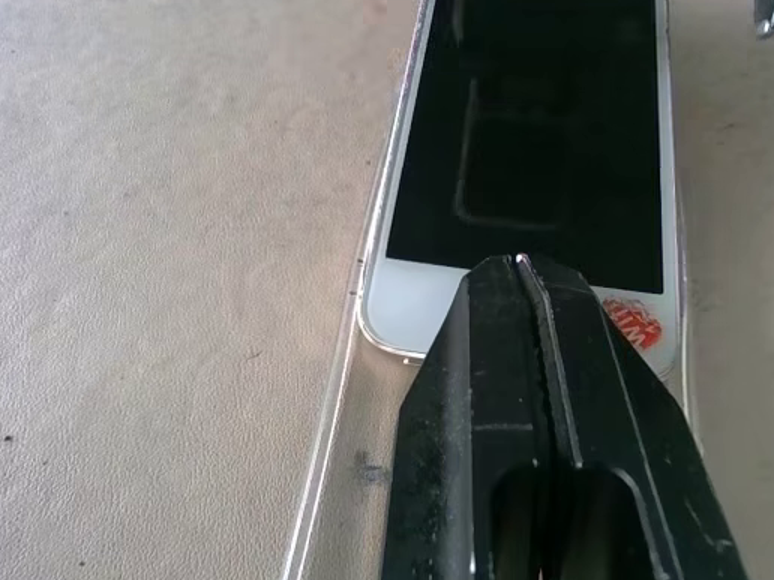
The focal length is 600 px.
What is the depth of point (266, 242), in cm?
12.1
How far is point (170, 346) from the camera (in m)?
0.106
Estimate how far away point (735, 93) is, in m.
0.145
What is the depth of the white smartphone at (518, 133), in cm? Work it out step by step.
Real size ≈ 5.5 cm
Edges: (398, 114), (673, 159)
Apparent size = √((673 − 398)² + (159 − 114)²) = 279 px
Depth = focal length × real size / apparent size = 600 × 5.5 / 279 = 11.8 cm
